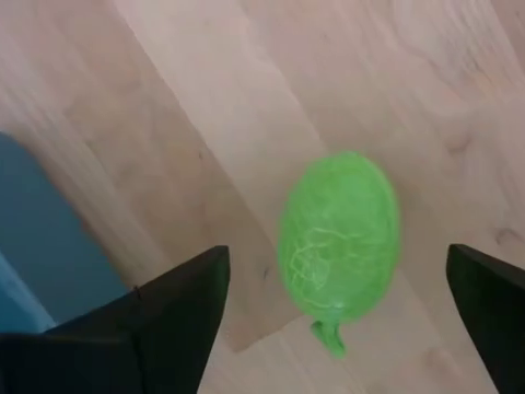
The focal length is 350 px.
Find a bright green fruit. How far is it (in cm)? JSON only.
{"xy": [339, 226], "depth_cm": 12.6}
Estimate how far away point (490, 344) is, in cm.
8.5
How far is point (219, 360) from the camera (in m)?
0.18
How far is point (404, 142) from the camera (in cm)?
16.4
